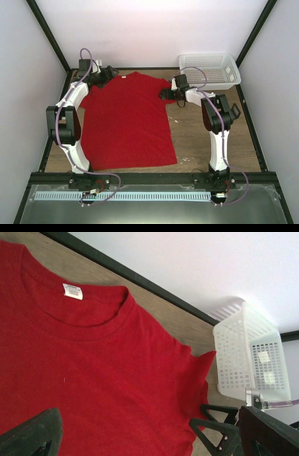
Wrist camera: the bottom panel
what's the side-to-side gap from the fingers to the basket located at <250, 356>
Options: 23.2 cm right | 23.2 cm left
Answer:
23.2 cm right
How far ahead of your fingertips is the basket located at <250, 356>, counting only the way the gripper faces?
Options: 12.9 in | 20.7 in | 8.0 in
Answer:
12.9 in
